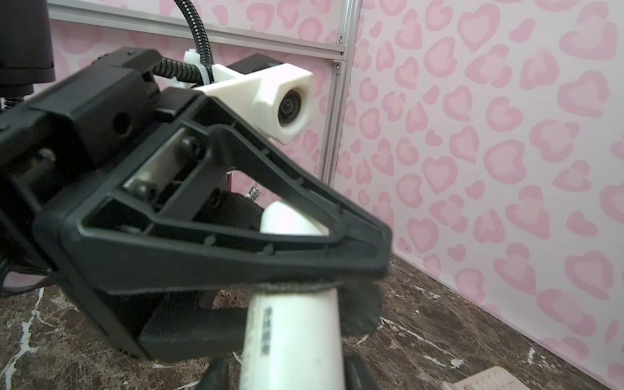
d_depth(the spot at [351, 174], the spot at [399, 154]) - 4.5 inches
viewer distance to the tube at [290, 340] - 3.2 inches
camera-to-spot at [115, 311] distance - 3.9 inches
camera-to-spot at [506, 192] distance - 23.9 inches
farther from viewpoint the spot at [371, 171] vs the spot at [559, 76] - the spot at [371, 171]
